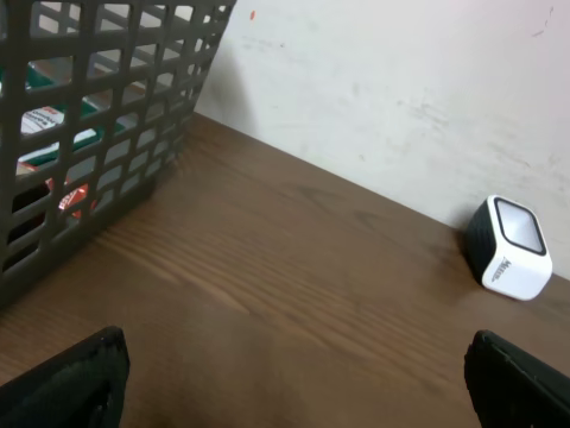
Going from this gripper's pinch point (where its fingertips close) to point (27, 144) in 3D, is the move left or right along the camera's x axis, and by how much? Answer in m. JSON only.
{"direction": "left", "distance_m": 0.118}

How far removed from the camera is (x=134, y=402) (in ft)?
0.767

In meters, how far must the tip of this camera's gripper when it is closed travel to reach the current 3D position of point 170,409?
0.182

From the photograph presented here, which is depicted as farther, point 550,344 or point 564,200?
point 564,200

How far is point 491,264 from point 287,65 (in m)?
0.390

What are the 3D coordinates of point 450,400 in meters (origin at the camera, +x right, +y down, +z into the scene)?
(0.141, 0.159, 0.321)

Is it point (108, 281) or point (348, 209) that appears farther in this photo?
point (348, 209)

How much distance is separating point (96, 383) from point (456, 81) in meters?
0.565

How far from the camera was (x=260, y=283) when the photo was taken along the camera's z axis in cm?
35.6

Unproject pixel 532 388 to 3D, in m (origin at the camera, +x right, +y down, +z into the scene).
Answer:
(0.045, 0.032, 0.068)

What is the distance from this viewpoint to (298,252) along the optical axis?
415 mm

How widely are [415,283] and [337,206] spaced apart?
15.1 centimetres

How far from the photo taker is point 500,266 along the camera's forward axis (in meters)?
0.473

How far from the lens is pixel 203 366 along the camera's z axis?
269mm

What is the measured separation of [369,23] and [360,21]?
13mm

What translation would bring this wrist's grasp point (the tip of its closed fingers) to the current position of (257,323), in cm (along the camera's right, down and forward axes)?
(-2.5, 5.6, 22.1)

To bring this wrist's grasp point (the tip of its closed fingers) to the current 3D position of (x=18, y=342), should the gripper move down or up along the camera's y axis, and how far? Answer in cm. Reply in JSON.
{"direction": "down", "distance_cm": 4.4}

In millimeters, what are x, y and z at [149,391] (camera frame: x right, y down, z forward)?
(-84, 111, 242)

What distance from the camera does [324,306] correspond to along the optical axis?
361 millimetres

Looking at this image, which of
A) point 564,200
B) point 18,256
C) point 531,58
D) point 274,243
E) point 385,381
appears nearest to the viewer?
point 18,256

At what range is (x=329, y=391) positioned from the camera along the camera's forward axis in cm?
28.7

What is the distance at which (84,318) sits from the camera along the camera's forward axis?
10.51 inches

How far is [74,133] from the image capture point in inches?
8.15

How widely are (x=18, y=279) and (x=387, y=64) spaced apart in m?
0.491

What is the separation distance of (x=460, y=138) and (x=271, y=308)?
0.398 m

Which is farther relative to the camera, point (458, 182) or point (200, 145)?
point (458, 182)

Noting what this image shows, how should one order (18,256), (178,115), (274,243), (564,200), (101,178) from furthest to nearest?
(564,200) > (274,243) > (178,115) > (101,178) > (18,256)
